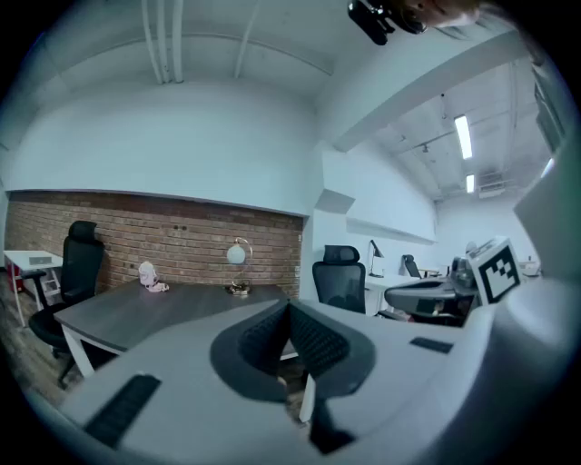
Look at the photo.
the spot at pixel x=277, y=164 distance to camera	1170 mm.
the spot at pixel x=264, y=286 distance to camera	1120 mm.
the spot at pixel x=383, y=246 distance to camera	1982 mm.
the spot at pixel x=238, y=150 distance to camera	1026 mm.
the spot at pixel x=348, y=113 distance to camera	971 mm.
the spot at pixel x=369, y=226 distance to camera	1772 mm.
